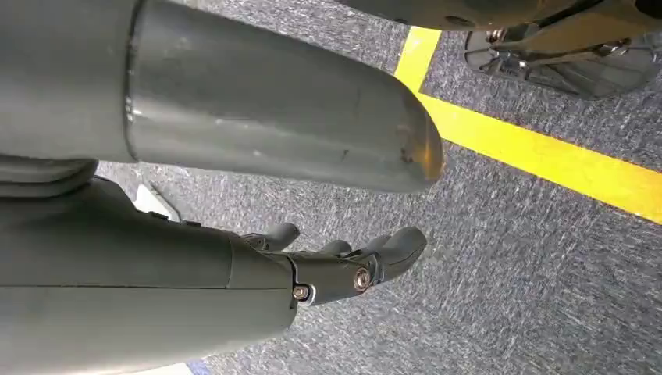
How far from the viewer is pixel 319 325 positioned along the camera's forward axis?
83.7 centimetres

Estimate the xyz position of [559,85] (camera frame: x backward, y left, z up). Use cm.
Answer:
(-47.7, -32.5, 14.9)

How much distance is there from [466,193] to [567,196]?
5.75 inches

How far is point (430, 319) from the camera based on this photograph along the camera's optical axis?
655 millimetres

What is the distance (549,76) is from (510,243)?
26.1 centimetres

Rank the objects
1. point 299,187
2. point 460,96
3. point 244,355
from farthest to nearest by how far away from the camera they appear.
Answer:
point 244,355 > point 299,187 > point 460,96

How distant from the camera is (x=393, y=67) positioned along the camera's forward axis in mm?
650

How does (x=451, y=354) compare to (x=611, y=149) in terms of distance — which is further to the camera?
(x=451, y=354)

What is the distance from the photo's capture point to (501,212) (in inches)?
21.91

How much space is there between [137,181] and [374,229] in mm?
1088

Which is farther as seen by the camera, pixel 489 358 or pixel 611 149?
pixel 489 358

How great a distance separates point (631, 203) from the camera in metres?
0.454

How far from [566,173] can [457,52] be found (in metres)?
0.258

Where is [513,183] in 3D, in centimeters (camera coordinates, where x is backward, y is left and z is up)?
(-54.1, -29.2, 1.0)

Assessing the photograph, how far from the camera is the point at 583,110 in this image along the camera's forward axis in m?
0.475

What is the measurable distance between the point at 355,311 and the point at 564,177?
49.2 centimetres

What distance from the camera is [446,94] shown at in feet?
1.940

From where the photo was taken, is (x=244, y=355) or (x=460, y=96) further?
(x=244, y=355)

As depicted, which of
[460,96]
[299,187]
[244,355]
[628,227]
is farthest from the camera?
[244,355]

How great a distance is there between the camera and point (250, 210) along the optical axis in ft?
3.095

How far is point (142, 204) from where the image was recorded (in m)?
1.338

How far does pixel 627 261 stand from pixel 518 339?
20.4 cm

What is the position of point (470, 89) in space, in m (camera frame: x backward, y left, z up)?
(-0.566, -0.233, 0.170)
